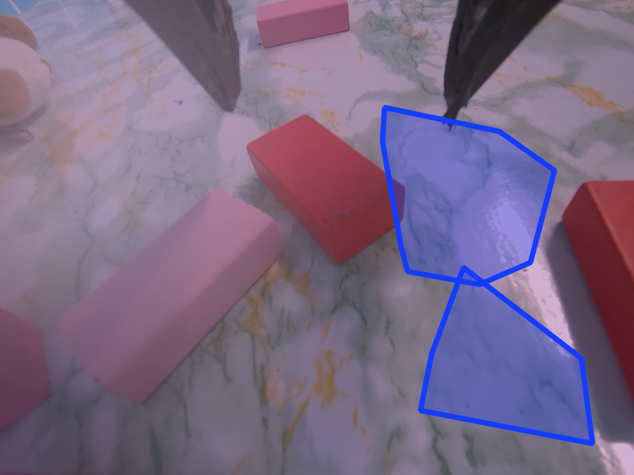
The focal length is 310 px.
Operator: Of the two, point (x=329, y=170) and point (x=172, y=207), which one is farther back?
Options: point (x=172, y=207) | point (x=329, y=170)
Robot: point (x=172, y=207)
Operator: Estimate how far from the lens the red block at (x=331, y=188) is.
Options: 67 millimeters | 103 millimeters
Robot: 103 millimeters
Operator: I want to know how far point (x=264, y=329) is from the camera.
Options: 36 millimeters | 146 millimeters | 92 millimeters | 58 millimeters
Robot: 92 millimeters
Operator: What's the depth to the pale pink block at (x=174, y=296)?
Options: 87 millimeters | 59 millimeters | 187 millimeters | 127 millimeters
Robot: 87 millimeters
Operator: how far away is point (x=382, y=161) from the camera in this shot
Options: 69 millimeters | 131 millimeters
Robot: 131 millimeters
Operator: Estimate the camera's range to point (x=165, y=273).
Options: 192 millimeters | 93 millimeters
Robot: 93 millimeters
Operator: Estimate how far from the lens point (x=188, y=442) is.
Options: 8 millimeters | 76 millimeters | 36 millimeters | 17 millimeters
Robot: 76 millimeters
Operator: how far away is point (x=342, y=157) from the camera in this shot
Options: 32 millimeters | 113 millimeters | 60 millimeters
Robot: 113 millimeters
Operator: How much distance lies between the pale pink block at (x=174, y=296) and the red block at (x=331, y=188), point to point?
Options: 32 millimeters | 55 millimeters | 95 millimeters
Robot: 55 millimeters
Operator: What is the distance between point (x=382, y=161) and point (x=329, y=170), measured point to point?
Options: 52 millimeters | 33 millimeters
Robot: 33 millimeters
